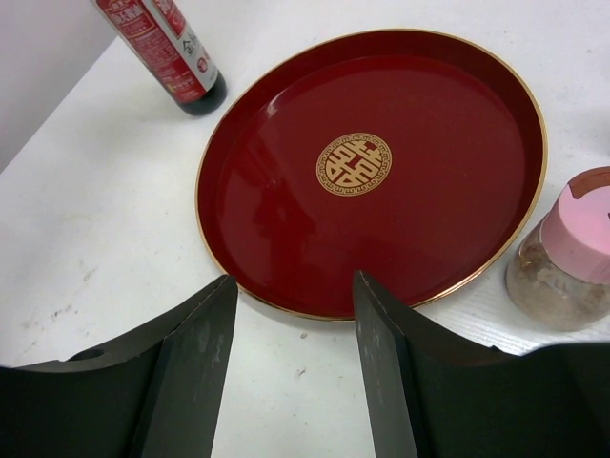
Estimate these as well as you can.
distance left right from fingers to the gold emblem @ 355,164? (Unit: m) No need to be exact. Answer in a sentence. Seen from the wrist camera, the gold emblem @ 355,164 is offset from the fingertips by 0.05 metres to the right.
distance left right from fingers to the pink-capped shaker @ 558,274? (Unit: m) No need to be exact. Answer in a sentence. Seen from the wrist camera, the pink-capped shaker @ 558,274 is offset from the fingertips by 0.13 metres to the right.
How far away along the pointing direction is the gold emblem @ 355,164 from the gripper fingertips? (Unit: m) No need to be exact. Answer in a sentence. Moving straight along its axis, the tool tip reaches the level of the gold emblem @ 355,164 after 0.19 metres.
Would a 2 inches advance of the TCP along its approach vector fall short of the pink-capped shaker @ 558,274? No
